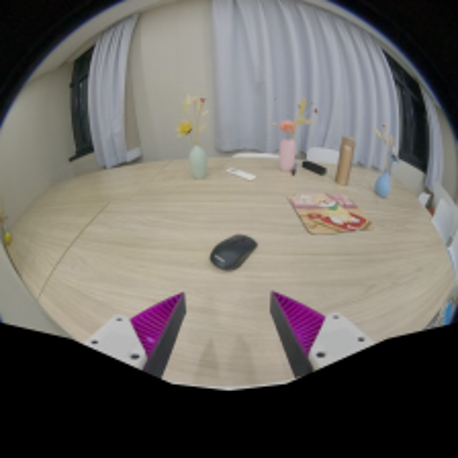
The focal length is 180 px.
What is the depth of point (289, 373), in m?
0.179
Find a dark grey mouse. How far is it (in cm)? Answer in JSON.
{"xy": [232, 254], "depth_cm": 33.9}
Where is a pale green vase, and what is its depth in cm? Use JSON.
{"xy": [197, 158], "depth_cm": 62.4}
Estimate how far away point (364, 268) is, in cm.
31.1
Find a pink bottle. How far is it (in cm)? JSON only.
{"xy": [287, 146], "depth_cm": 66.3}
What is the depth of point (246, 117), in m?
1.093
